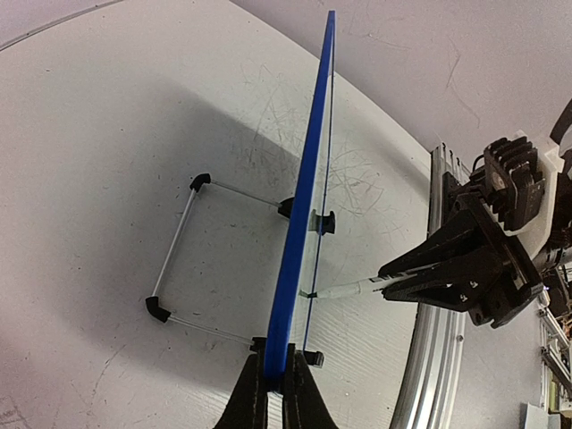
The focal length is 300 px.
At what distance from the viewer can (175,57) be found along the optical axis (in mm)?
409

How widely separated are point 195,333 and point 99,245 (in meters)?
0.118

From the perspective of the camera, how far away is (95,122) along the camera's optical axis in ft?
0.972

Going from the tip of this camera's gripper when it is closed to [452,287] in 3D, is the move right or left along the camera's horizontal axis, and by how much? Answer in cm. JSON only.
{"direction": "right", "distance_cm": 13.2}

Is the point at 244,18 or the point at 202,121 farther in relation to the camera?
the point at 244,18

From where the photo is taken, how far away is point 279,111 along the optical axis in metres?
0.452

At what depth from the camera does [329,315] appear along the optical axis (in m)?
0.320

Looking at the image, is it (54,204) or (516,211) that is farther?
(54,204)

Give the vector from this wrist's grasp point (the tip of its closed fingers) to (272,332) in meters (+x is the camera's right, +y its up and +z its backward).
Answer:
(-0.002, 0.018, 0.016)

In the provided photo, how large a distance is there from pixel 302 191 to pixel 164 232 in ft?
0.704

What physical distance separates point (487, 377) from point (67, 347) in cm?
60.4

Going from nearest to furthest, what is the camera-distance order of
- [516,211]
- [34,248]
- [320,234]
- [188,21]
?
[516,211] → [34,248] → [320,234] → [188,21]

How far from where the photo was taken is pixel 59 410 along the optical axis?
0.522ft

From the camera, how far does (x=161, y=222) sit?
282 millimetres

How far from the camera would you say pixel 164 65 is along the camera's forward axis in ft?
1.277

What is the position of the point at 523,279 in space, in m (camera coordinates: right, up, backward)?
(0.166, -0.048, -0.156)

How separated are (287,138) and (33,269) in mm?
355

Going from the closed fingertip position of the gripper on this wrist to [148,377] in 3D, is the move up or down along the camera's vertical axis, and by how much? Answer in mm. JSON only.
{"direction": "down", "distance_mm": 87}

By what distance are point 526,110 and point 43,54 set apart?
922mm

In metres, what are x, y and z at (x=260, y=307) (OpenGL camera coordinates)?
(-0.018, -0.097, -0.288)

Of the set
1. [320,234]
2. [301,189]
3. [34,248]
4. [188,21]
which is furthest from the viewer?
[188,21]

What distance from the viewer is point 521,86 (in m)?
0.482

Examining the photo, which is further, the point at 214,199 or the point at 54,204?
the point at 214,199

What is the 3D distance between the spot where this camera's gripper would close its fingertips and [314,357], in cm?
20.7

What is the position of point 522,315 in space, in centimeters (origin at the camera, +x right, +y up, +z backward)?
(59.7, -26.2, -54.6)

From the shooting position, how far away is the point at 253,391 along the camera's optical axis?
6.8 cm

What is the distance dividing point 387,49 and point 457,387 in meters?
0.652
